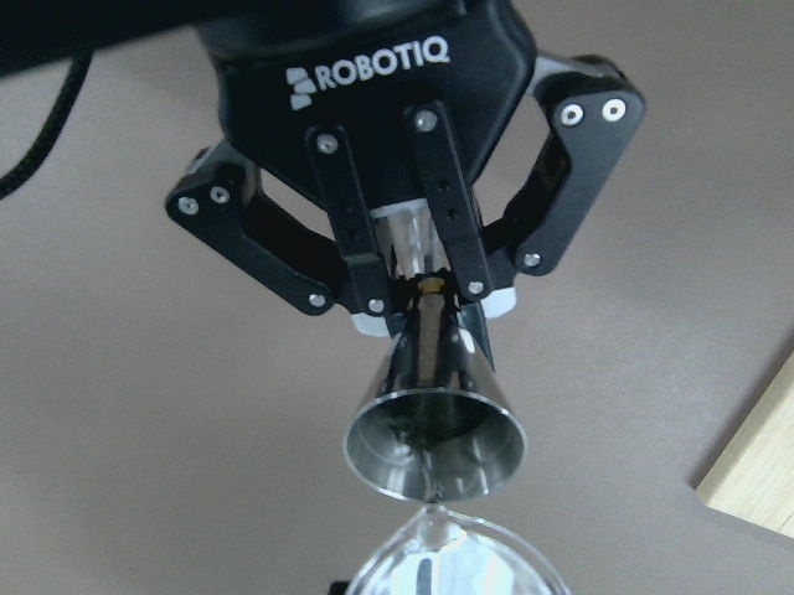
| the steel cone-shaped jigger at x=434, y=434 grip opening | 4.6 cm |
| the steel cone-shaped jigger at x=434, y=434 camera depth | 17.2 cm |
